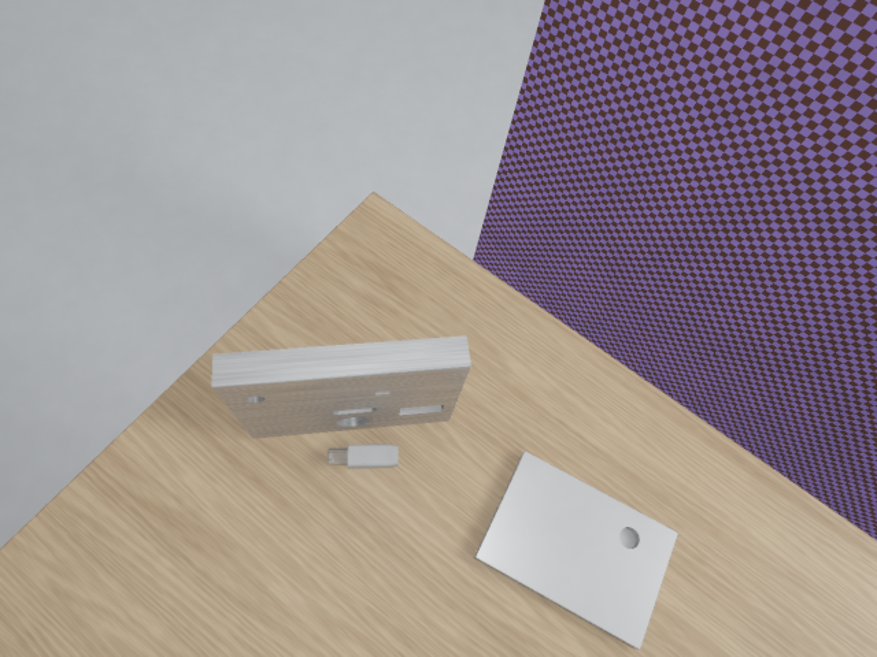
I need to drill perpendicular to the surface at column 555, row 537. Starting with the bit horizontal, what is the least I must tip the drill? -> 90°
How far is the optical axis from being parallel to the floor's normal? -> 25°
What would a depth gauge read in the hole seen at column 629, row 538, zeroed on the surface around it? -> 8 millimetres
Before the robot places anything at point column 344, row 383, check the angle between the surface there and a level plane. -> 89°
